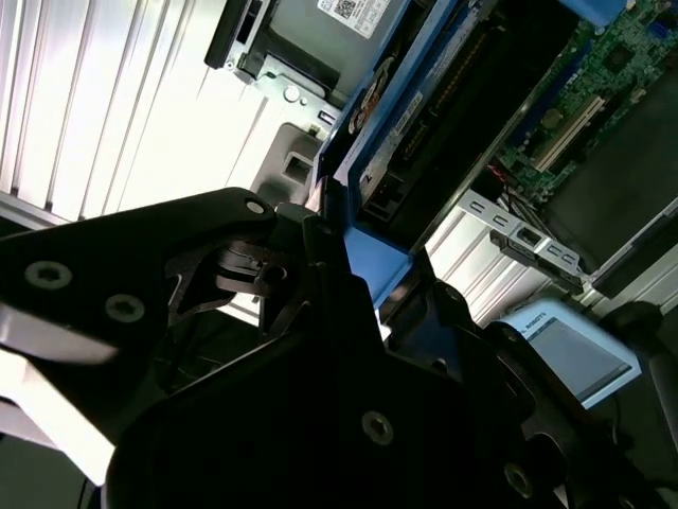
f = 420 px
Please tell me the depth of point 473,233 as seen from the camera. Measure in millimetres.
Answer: 515
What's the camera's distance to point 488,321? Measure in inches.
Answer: 23.0
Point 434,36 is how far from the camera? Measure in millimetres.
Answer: 127
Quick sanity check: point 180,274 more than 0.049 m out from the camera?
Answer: Yes.
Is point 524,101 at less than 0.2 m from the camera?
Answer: Yes.
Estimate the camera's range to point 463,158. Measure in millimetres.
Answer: 122
